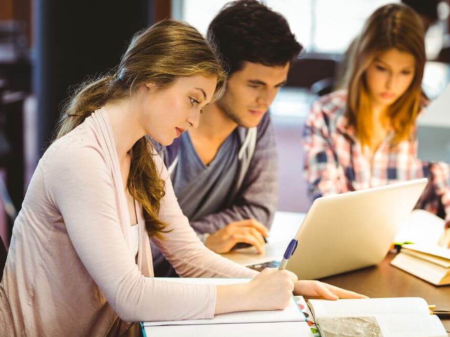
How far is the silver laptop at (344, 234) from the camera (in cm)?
222.8
